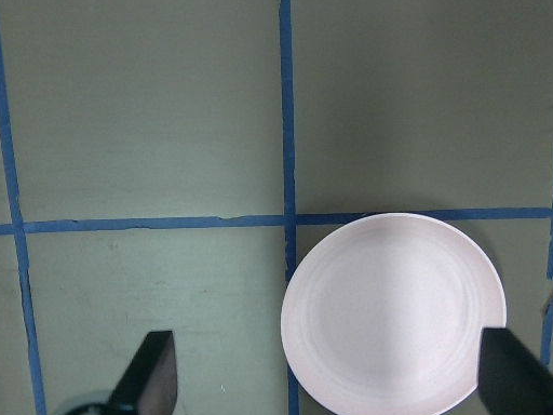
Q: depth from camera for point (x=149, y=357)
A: 12.7 cm
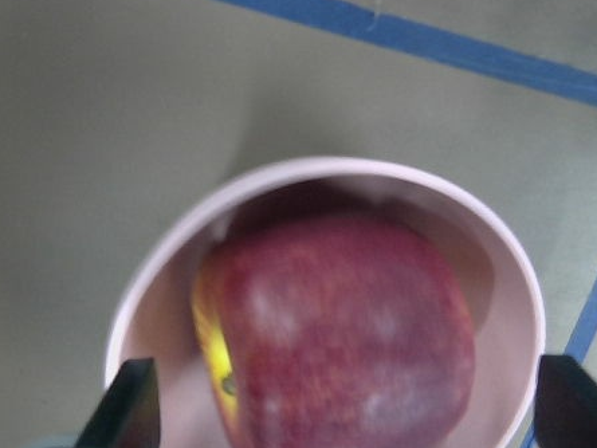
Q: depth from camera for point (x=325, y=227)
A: 17.8 cm
